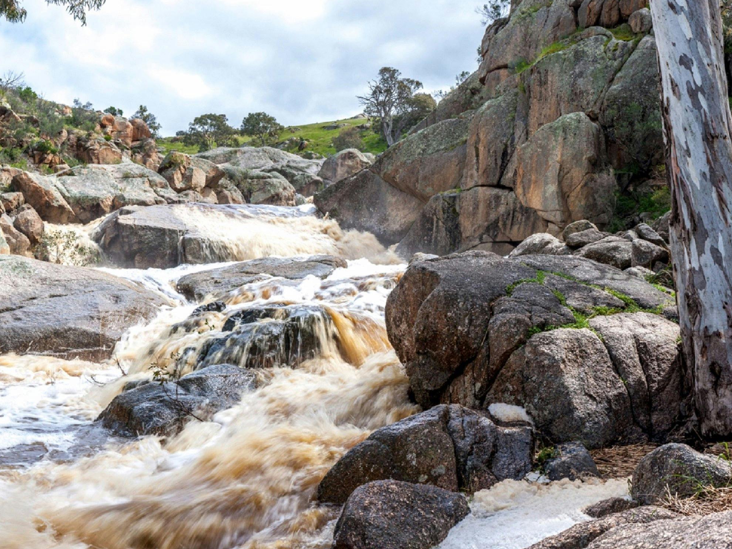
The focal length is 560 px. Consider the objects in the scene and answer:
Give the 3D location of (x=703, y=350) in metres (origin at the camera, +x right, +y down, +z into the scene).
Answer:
(2.77, 0.62, 4.60)

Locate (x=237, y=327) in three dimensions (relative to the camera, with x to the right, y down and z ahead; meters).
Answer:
(-2.25, 0.93, 9.67)

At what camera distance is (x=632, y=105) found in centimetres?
1649

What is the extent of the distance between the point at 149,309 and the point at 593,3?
62.7ft

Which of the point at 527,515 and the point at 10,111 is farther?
the point at 10,111

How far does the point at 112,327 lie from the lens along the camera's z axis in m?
12.0

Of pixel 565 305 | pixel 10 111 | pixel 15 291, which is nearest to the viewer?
pixel 565 305

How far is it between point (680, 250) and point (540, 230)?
1362 cm

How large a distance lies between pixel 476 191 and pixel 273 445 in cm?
1604

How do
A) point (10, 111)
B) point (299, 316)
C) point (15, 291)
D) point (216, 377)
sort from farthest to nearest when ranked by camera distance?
point (10, 111)
point (15, 291)
point (299, 316)
point (216, 377)

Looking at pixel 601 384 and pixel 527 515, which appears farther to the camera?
pixel 601 384

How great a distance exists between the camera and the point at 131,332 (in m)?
12.1

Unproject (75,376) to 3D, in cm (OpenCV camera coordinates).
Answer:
(-528, 185, 1004)

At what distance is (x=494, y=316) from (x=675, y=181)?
204cm

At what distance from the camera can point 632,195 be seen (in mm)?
16912

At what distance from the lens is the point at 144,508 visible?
4766 mm

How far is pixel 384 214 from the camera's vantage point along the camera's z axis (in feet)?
80.2

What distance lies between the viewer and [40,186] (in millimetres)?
21533

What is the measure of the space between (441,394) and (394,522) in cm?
264

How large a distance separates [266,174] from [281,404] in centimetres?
2934

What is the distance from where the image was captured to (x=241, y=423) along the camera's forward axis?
6669 millimetres

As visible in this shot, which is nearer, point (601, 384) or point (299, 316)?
point (601, 384)

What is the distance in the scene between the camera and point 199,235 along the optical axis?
20190 mm
